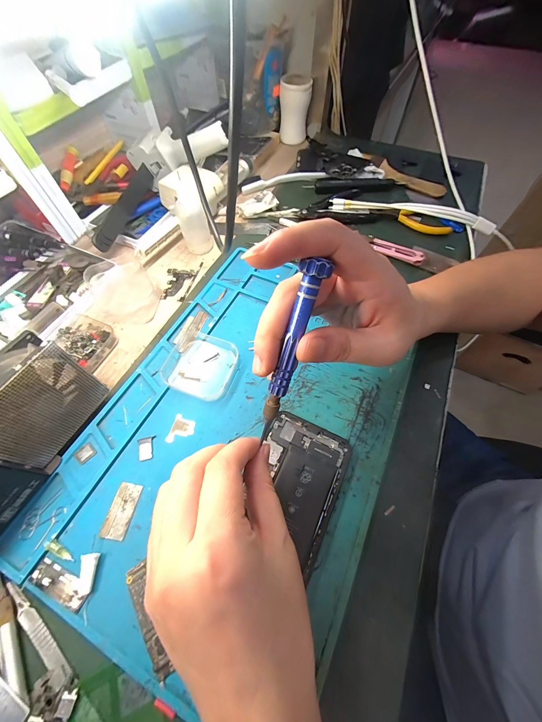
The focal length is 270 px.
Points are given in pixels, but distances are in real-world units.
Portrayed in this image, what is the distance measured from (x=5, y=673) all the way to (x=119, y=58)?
60.8cm

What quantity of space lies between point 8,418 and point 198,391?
0.437 ft

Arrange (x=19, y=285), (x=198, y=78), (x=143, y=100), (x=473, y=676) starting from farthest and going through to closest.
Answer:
(x=198, y=78) > (x=143, y=100) > (x=19, y=285) > (x=473, y=676)

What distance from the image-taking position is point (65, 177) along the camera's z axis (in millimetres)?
377

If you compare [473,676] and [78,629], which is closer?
[78,629]

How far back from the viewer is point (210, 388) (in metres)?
0.263

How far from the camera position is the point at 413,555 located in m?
0.197

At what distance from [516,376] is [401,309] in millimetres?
1142

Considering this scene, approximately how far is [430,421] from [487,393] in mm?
1046

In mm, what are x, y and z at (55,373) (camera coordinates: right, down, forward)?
(-165, 10, 207)

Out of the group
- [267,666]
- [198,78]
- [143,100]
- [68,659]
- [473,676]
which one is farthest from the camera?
[198,78]

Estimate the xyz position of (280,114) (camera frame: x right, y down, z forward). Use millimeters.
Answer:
(17, -433, 475)

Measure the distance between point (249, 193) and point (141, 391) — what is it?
0.350 m

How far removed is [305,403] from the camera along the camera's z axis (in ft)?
0.845

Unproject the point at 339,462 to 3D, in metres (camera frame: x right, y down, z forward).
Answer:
(0.058, 0.085, 0.227)

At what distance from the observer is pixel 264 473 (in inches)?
6.78

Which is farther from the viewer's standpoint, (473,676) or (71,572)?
(473,676)

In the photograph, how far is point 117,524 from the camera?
208 millimetres

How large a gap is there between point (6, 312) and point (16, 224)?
0.500ft

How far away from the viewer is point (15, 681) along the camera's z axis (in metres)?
0.164

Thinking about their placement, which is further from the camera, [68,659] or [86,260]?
[86,260]

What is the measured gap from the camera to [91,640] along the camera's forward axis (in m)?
0.176

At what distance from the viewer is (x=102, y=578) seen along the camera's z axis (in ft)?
0.633
